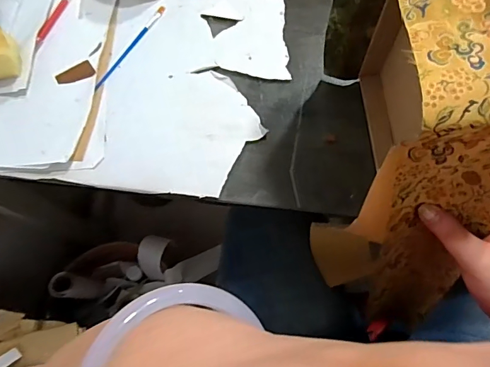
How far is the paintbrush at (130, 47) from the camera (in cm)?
53.5
